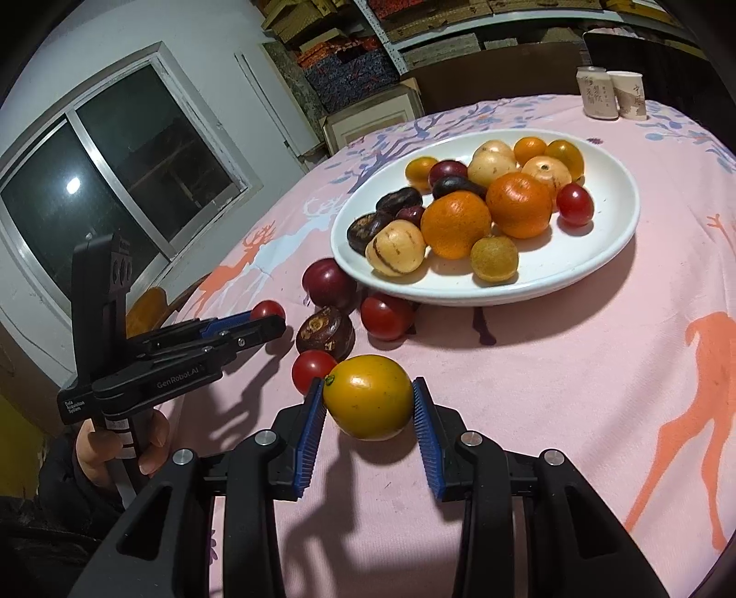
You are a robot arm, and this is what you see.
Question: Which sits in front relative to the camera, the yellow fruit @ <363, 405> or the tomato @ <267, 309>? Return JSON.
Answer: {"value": "yellow fruit"}

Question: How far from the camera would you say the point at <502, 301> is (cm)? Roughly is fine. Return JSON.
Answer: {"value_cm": 12}

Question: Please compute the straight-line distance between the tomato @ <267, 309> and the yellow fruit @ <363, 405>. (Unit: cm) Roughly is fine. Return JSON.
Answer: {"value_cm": 13}

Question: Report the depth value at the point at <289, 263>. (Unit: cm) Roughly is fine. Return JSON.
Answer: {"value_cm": 31}

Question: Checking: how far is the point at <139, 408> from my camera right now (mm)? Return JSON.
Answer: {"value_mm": 108}

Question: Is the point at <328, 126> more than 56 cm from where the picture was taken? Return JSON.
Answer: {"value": true}

